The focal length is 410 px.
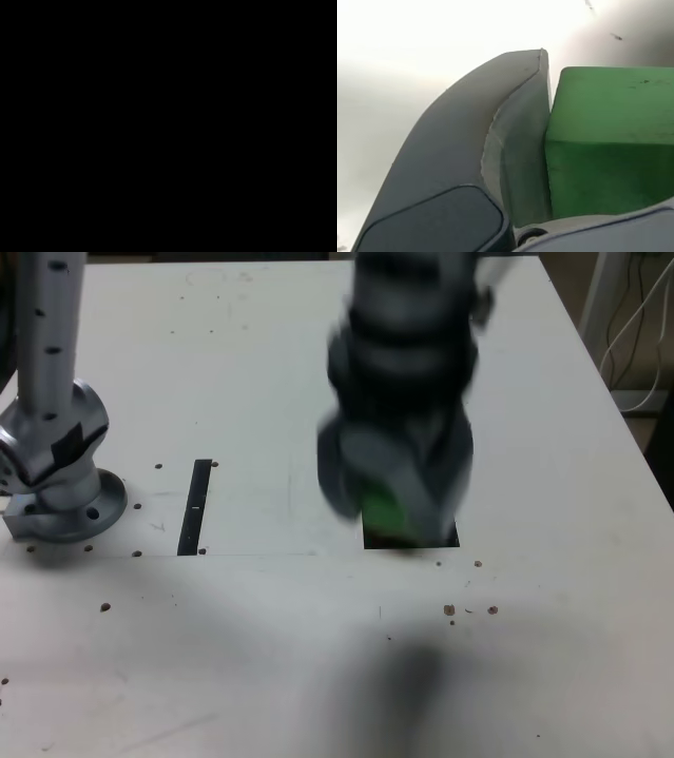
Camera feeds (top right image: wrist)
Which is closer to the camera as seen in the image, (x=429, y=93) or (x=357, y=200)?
(x=429, y=93)

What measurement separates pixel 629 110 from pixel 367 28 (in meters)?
0.227

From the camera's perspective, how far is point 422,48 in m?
0.287

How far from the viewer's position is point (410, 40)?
28.5 cm

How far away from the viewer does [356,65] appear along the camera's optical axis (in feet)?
1.002

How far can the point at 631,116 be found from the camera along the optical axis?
10.7 cm

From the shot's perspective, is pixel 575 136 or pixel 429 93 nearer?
pixel 575 136

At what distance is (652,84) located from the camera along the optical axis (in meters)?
0.115

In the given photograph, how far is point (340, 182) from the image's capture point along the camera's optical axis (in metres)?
0.377

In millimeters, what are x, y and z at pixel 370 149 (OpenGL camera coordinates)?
(-108, -18, -348)

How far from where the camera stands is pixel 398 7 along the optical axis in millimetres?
273

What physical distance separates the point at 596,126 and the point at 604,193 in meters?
0.019

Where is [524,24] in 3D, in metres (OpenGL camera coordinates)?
(0.012, 0.066, -0.262)

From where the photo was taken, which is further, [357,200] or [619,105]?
[357,200]

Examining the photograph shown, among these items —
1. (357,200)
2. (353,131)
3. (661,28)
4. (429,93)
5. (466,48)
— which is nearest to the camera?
(661,28)

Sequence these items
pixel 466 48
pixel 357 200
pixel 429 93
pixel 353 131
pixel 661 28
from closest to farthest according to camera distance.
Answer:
pixel 661 28
pixel 466 48
pixel 429 93
pixel 353 131
pixel 357 200

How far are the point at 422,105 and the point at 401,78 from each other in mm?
24

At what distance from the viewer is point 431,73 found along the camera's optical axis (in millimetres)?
296

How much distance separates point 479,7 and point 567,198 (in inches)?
6.99

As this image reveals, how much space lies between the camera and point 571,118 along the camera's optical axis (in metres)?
0.112

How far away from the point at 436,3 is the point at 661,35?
0.476 ft

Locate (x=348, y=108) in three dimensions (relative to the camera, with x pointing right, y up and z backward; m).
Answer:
(-0.119, 0.014, -0.328)
